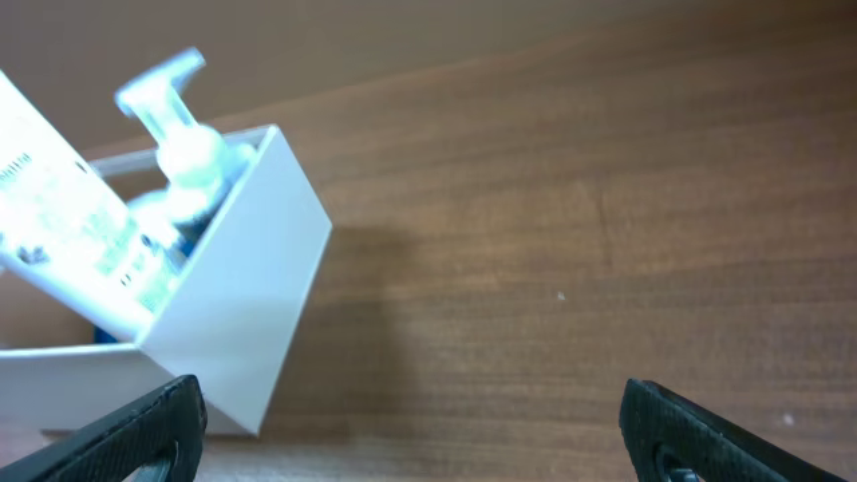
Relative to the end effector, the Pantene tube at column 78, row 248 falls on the left.
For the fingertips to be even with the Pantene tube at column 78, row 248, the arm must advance 0.11 m.
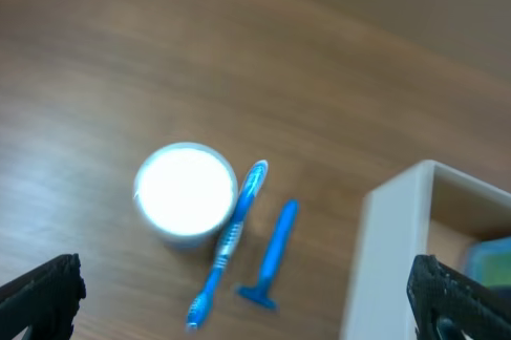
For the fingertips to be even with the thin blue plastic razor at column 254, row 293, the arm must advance 0.17 m.
